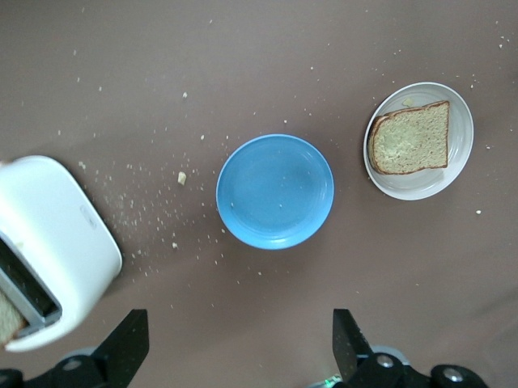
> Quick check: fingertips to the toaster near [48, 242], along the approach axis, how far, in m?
0.210 metres
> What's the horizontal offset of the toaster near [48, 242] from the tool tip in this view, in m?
left: 0.247 metres
